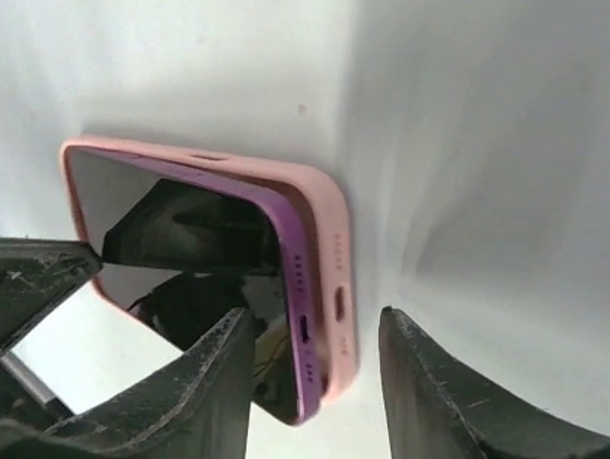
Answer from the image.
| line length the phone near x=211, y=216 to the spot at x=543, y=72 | 104mm |
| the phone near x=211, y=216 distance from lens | 183mm |
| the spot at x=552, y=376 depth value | 137mm |
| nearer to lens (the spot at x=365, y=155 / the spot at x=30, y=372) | the spot at x=365, y=155 |
